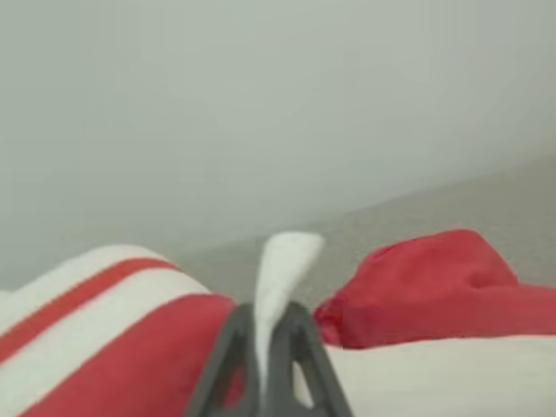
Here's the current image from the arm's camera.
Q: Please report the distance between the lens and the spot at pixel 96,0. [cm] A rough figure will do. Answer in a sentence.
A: The camera is 48 cm from the spot at pixel 96,0.
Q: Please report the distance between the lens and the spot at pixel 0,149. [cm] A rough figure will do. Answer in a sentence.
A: The camera is 49 cm from the spot at pixel 0,149.
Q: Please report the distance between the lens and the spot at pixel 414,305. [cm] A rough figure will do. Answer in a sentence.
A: The camera is 23 cm from the spot at pixel 414,305.
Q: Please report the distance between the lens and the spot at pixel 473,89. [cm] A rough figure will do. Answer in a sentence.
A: The camera is 66 cm from the spot at pixel 473,89.
